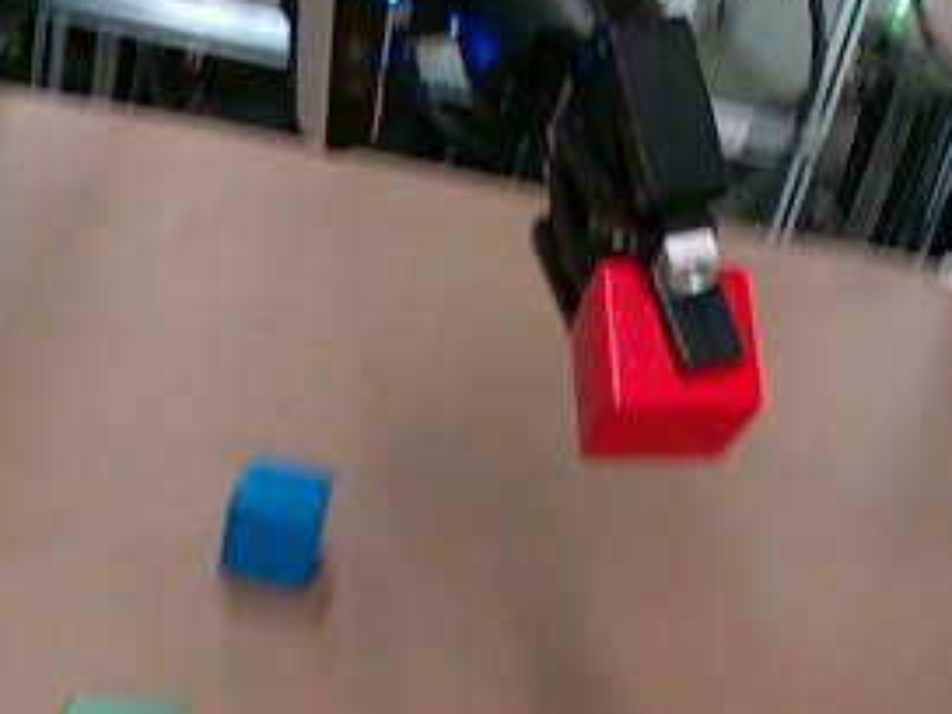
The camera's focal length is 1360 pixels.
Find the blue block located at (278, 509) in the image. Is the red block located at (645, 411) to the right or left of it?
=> right
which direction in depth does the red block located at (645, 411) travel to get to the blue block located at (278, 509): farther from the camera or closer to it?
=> farther
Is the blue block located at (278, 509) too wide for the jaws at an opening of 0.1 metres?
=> No.
